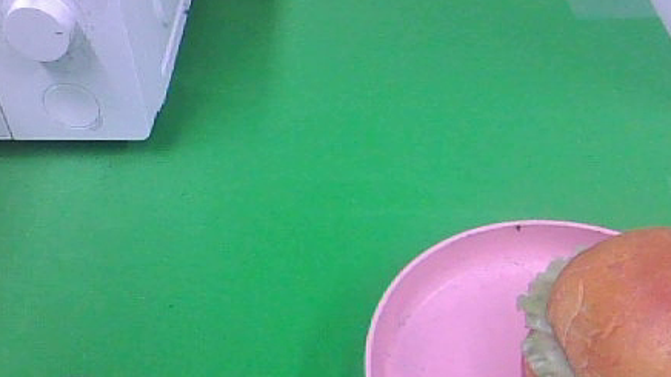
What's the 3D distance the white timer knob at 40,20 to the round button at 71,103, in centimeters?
about 7 centimetres
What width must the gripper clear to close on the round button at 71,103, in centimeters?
about 3 centimetres
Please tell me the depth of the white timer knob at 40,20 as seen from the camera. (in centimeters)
about 43 centimetres
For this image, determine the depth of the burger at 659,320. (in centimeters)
about 32 centimetres
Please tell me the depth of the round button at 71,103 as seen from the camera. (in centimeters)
about 49 centimetres
